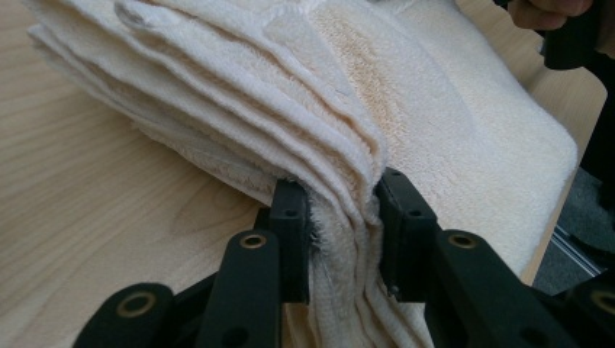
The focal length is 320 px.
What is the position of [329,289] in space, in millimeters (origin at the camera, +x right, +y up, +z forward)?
(6, -32, 87)

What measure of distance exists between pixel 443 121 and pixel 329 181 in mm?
64

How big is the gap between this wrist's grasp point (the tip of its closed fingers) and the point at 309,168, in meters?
0.028

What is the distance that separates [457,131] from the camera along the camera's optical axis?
0.127 m

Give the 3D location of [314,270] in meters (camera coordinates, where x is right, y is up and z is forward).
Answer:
(0.002, -0.027, 0.088)

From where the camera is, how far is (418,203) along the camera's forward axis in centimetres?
8.1

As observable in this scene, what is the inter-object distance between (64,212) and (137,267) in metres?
0.035

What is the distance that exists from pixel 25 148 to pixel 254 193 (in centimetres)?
9.7

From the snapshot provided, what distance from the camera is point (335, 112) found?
9.2cm

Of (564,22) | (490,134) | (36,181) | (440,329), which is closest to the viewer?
(440,329)

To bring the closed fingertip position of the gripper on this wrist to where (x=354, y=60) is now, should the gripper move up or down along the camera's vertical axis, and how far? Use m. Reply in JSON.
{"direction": "up", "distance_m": 0.047}

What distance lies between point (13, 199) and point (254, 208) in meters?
0.087

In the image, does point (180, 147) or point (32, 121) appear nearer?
point (180, 147)

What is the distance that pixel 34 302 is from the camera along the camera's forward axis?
10.0cm

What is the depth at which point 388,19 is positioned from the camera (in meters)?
0.137

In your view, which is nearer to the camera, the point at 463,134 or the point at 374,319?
the point at 374,319

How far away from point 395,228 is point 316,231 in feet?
0.071

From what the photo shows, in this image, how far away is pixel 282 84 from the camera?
8.8 centimetres

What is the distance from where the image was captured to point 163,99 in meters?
0.085

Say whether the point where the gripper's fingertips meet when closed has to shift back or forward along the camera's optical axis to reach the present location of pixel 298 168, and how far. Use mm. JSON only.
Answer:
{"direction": "back", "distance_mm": 25}

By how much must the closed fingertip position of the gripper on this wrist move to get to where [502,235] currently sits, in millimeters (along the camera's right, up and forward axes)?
(62, -15, 1)

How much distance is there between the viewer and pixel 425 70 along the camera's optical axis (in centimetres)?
12.6

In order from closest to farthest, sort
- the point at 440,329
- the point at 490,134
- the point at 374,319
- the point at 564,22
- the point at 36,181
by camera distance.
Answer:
the point at 440,329 < the point at 374,319 < the point at 36,181 < the point at 490,134 < the point at 564,22

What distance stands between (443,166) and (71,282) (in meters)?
0.137

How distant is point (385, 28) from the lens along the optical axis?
0.124 metres

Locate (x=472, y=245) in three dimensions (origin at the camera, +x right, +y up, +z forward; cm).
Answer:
(3.6, -1.6, 6.9)

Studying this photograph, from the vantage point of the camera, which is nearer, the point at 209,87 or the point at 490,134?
the point at 209,87
